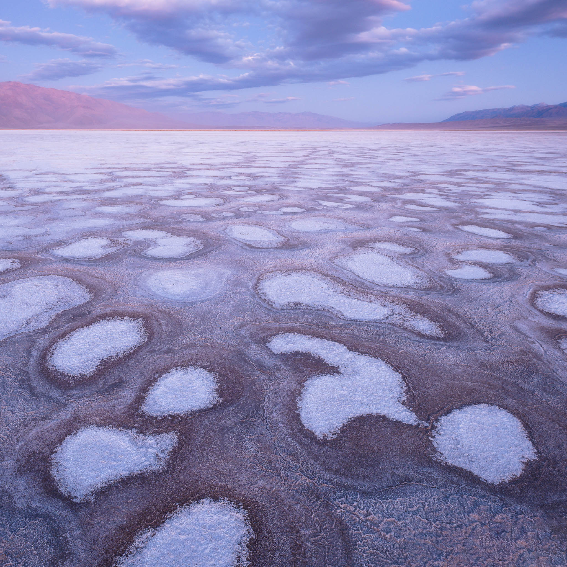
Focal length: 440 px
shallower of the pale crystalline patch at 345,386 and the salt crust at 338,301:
the pale crystalline patch
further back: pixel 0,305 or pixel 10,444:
pixel 0,305
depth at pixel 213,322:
3.54 m
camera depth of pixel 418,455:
2.40 m
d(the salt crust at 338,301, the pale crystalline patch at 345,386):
1.15 m
